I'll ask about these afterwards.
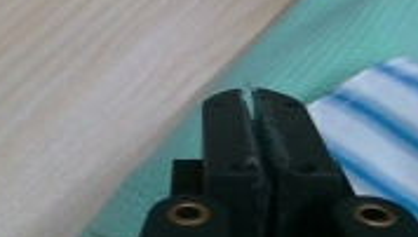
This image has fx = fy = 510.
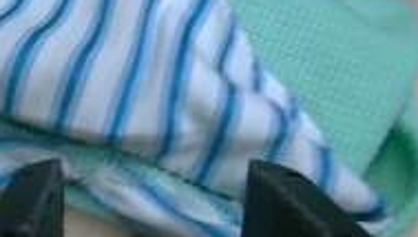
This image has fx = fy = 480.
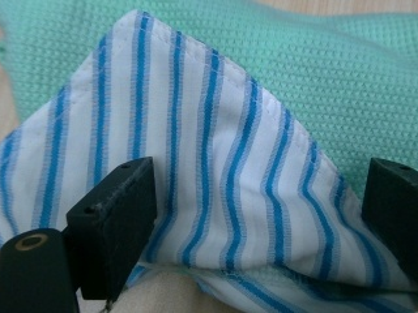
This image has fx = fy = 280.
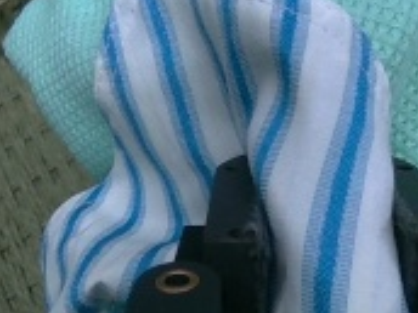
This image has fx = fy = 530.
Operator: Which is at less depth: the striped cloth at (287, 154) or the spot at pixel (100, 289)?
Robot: The striped cloth at (287, 154)
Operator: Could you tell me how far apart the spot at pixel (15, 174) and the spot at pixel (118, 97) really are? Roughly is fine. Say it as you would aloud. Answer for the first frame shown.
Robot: Four centimetres
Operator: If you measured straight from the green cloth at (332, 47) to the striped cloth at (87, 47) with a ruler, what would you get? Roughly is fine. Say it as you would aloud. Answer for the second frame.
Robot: Seven centimetres
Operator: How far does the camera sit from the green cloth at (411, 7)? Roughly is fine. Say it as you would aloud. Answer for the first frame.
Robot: Sixteen centimetres
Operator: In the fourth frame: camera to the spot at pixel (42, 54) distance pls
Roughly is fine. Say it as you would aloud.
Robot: Thirteen centimetres
